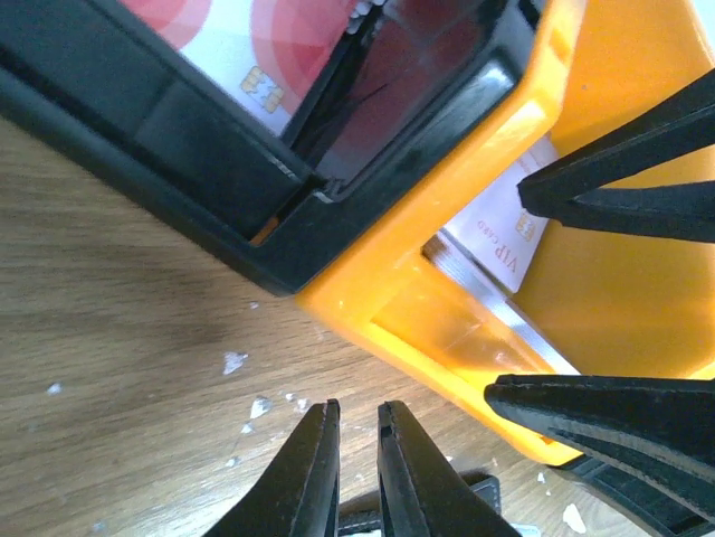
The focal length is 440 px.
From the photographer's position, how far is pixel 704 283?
0.475 ft

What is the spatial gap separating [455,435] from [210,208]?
5.19 inches

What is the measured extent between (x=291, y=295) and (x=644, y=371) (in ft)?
0.399

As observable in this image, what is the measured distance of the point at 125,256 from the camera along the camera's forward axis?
106mm

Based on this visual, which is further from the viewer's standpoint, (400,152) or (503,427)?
(503,427)

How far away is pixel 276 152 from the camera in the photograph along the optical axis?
8.3cm

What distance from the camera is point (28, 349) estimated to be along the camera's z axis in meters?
0.092

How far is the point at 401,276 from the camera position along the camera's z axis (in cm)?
9.8

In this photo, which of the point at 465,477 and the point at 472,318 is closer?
the point at 472,318

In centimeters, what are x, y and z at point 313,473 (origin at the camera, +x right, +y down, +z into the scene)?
(-0.6, 3.0, 6.4)

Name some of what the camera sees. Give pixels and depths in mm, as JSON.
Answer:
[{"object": "orange bin", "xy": [447, 281], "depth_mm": 106}]

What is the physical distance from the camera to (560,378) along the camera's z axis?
0.305 feet

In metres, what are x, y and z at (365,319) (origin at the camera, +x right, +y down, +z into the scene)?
(0.002, 0.011, 0.103)

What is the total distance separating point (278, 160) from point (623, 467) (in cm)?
9.8

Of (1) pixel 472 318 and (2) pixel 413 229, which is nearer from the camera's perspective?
(2) pixel 413 229

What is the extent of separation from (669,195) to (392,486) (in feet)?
0.377

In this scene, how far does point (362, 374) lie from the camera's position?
0.146 metres

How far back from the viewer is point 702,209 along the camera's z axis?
0.401ft
